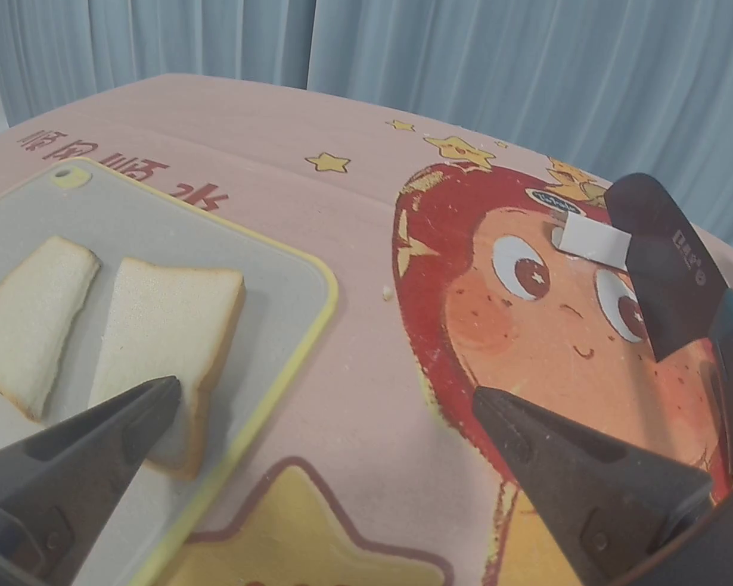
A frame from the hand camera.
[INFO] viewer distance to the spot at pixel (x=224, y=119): 26.9 cm
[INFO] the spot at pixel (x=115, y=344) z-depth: 9.5 cm
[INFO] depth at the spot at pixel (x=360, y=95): 80.8 cm
